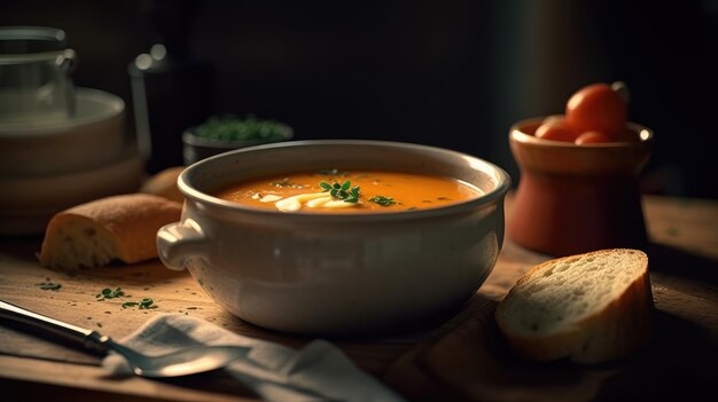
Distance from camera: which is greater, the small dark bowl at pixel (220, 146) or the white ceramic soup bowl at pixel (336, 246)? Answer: small dark bowl
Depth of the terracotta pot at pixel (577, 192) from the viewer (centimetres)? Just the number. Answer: 74.8
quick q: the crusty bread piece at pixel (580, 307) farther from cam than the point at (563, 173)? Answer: no
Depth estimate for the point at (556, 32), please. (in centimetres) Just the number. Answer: 108.1
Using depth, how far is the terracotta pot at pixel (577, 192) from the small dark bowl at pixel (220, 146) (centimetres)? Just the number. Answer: 23.9
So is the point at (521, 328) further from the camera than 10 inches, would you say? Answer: yes
